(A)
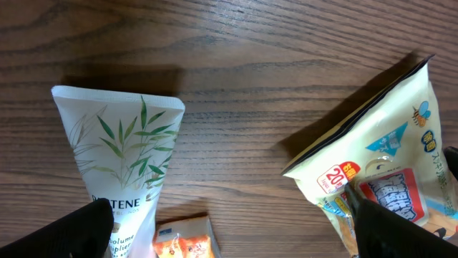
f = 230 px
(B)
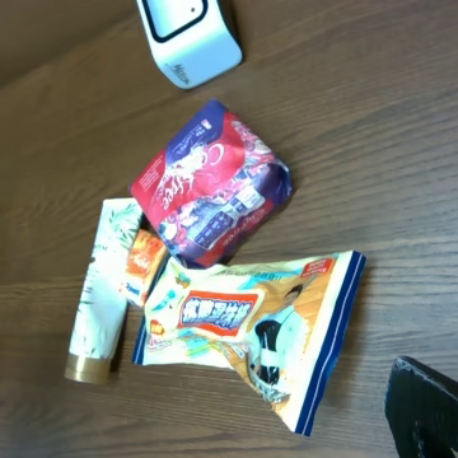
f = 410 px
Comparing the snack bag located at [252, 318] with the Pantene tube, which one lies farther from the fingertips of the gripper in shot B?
The Pantene tube.

